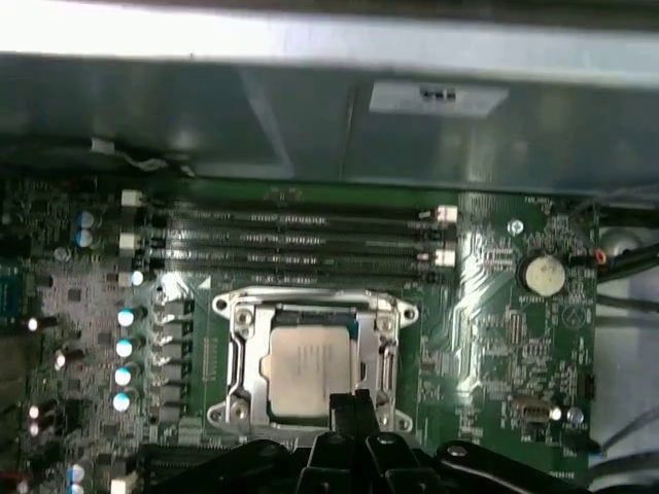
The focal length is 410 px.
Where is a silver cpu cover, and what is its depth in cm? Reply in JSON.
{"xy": [305, 345], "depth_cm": 19.6}
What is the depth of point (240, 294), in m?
0.203
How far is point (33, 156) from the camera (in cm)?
17.2
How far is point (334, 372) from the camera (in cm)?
19.7
